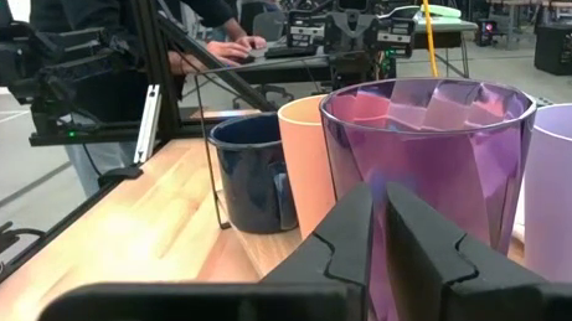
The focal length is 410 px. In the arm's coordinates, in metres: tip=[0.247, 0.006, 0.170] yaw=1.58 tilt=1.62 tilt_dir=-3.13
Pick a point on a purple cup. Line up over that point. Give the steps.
Purple cup: pixel (427, 171)
Spot straight below the gripper: below the image
Offset right in the image ≈ 0.017 m
Offset up in the image ≈ 0.023 m
Image right, in the arm's axes = (cos(yaw), sin(yaw)) = (cos(1.58), sin(1.58)) = (-0.009, 1.000)
Image up, in the arm's axes = (-sin(yaw), cos(yaw)) = (-1.000, -0.009)
Move = offset right * image right + offset up * image up = 0.017 * (-0.009, 1.000) + 0.023 * (-1.000, -0.009) = (-0.023, 0.017) m
New position = tip + move = (0.247, 0.006) + (-0.023, 0.017) = (0.224, 0.023) m
Length of the move = sqrt((-0.023)^2 + 0.017^2) = 0.029 m
Lined up before the move (within 0.02 m)? 0.029 >= 0.02, so no
